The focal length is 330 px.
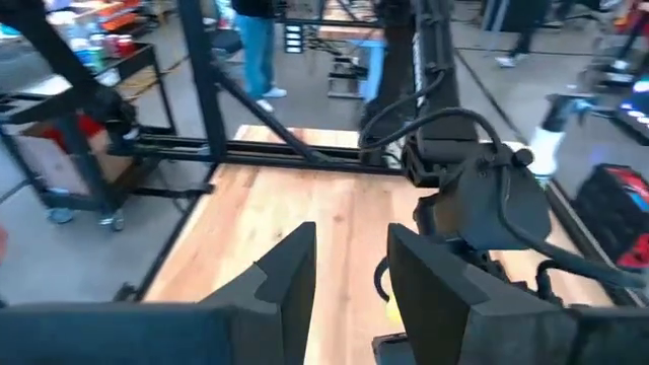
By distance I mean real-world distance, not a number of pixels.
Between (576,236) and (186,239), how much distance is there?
72.8cm

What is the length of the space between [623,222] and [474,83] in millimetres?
2536

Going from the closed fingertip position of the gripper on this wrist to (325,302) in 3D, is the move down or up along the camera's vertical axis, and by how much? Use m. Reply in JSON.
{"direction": "down", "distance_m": 0.167}

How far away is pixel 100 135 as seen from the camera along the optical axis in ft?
6.049

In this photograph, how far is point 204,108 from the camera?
70.5cm

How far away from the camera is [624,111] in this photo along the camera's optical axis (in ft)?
10.341

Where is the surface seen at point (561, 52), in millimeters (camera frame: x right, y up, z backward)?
(3477, 1889, -4757)

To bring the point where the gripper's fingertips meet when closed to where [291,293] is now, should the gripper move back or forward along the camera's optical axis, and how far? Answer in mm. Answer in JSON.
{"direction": "back", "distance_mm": 47}

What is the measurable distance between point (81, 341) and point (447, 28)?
0.429 metres

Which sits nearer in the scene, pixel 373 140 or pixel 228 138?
pixel 373 140

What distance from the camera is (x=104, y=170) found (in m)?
1.773

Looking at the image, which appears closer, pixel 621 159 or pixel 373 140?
pixel 373 140

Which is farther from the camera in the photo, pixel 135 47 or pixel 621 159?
pixel 621 159

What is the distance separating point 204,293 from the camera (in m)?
0.512

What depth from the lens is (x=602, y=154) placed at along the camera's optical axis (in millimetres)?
2735

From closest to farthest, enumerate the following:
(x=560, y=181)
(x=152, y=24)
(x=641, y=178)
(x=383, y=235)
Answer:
(x=383, y=235)
(x=641, y=178)
(x=560, y=181)
(x=152, y=24)

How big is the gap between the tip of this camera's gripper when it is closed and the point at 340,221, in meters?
0.540

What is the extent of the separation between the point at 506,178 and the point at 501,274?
0.095m

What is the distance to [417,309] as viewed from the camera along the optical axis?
8.1cm

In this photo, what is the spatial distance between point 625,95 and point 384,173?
400.5 centimetres

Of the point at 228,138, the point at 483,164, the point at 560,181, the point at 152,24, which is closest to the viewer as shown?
the point at 483,164

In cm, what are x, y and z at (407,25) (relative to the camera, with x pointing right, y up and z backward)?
(11.3, 20.9, -44.0)

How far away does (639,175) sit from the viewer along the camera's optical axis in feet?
6.019

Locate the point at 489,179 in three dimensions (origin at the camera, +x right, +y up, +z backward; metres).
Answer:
(0.120, 0.001, -0.237)

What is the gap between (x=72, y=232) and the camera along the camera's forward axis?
70.44 inches

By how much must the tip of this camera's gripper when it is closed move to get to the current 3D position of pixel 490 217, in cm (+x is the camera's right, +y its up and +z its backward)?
(10.6, -0.6, -11.9)

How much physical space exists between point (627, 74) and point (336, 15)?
3.888m
